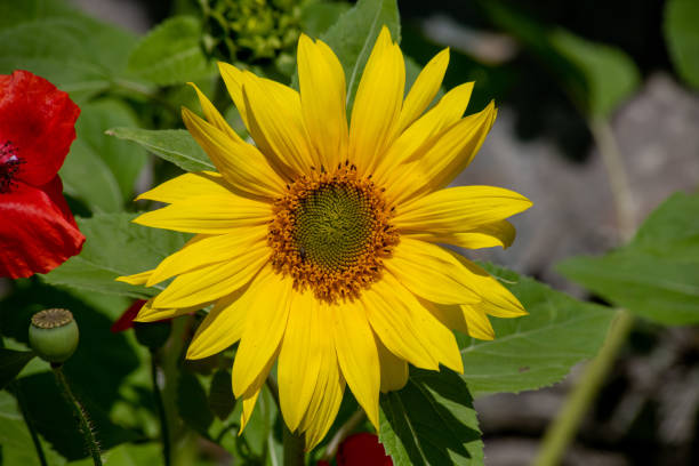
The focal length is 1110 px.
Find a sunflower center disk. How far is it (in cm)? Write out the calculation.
Position in the image: (331, 234)
Edge pixels: (323, 299), (340, 168)
Apparent span = √((340 − 323)² + (299 − 168)²) = 132 px
Actual span ≈ 5.1 cm
Distance = focal length × actual span / apparent span = 1110 × 5.1 / 132 = 42.9 cm
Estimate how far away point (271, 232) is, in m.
0.422
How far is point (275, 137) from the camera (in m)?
0.398
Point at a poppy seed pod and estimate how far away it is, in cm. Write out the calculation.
Position in the image: (54, 335)
Edge pixels: (50, 310), (57, 362)
Apparent span = √((57 − 50)² + (362 − 310)²) = 52 px
Actual span ≈ 1.8 cm
Distance = focal length × actual span / apparent span = 1110 × 1.8 / 52 = 38.4 cm
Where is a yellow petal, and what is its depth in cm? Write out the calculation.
Position in the image: (377, 104)
Edge pixels: (362, 174), (390, 32)
Apparent span = √((390 − 362)² + (174 − 32)²) = 145 px
Actual span ≈ 5.1 cm
Distance = focal length × actual span / apparent span = 1110 × 5.1 / 145 = 39.0 cm
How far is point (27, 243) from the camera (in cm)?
40.2
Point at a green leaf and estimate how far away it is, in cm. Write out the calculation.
Position in the image: (533, 339)
Edge pixels: (463, 377), (607, 307)
Apparent span = √((607 − 463)² + (377 − 307)²) = 160 px
Actual span ≈ 6.6 cm
Distance = focal length × actual span / apparent span = 1110 × 6.6 / 160 = 45.8 cm
